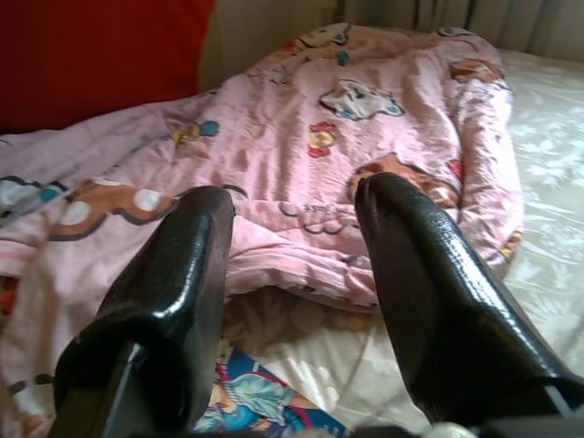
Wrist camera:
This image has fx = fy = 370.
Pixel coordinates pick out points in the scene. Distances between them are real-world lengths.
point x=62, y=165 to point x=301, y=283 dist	47.9 cm
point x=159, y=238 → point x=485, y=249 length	51.1 cm
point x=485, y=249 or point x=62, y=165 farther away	point x=62, y=165
